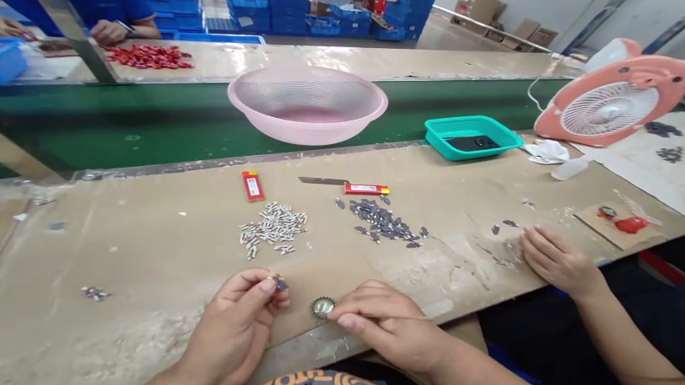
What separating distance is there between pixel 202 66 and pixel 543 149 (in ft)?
3.310

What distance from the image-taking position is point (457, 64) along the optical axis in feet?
3.494

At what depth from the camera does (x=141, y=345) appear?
31.4cm

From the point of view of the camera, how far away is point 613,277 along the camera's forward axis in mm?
697

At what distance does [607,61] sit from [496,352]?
0.870 metres

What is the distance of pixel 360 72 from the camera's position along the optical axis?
87.7cm

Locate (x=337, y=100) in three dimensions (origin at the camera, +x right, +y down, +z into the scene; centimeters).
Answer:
(-1.1, -29.1, 59.7)

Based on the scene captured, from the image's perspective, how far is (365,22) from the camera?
8.899ft

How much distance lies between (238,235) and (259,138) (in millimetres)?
300

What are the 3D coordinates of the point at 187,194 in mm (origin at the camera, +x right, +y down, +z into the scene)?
(-263, 2, 450)

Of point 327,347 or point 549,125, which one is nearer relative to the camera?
point 327,347

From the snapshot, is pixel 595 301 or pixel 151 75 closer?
pixel 595 301

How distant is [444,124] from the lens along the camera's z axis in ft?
2.002

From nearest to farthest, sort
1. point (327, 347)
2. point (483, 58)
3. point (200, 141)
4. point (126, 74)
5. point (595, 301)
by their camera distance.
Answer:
point (327, 347)
point (595, 301)
point (200, 141)
point (126, 74)
point (483, 58)

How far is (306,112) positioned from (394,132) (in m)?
0.228

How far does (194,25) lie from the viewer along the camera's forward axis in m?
1.473

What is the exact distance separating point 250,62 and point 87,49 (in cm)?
40.6

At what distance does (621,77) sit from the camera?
0.557 m

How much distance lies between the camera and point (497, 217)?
508 millimetres

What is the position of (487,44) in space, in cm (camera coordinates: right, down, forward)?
(212.9, -291.8, 363.0)

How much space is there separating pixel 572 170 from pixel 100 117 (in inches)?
42.30

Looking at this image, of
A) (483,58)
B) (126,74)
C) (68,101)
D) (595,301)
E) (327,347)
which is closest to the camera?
(327,347)

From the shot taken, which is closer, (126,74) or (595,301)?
(595,301)
